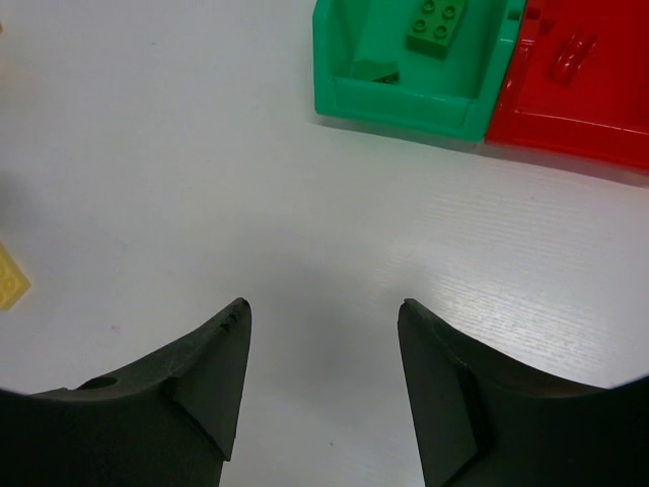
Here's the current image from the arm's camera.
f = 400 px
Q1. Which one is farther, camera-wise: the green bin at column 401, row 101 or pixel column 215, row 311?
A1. Pixel column 215, row 311.

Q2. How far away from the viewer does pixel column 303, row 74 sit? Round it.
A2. Approx. 33cm.

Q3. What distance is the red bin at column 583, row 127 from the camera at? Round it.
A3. Approx. 24cm.

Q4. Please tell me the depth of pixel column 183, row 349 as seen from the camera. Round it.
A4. Approx. 9cm.

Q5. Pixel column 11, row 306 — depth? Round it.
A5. Approx. 35cm.

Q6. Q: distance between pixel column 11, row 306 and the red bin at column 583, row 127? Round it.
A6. Approx. 47cm.

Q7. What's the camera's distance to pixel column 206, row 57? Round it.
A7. Approx. 35cm.

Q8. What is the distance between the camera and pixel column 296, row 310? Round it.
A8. Approx. 30cm.

